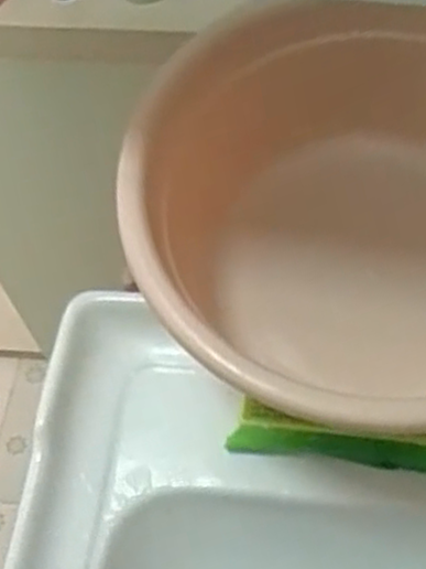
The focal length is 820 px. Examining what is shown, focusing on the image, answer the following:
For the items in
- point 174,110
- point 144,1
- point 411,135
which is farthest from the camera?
point 144,1

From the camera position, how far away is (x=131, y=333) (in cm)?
68.8

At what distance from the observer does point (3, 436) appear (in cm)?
155.6

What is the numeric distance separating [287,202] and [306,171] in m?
0.030

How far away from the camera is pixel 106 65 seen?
0.908 metres

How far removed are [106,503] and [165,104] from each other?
0.304m

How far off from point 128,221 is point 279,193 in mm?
189

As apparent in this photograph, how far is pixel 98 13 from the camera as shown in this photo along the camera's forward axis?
0.871 m

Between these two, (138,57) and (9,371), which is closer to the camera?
(138,57)

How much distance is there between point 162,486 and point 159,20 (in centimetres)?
48.2

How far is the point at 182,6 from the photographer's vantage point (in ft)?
2.829

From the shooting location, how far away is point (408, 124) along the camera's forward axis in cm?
67.7

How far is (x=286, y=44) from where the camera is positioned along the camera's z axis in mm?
643

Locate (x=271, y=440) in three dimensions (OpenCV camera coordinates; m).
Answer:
(0.045, 0.122, 0.631)

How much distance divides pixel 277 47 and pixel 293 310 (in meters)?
0.205

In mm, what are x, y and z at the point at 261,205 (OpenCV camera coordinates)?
(41, -64, 683)

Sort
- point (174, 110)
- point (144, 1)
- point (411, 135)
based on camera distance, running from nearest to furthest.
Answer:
1. point (174, 110)
2. point (411, 135)
3. point (144, 1)

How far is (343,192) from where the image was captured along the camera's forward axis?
694mm

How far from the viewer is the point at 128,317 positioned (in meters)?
0.687

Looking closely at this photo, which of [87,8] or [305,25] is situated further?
[87,8]

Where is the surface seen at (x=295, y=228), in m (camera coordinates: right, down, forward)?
(0.070, -0.046, 0.694)

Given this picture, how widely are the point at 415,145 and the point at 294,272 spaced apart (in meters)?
0.146
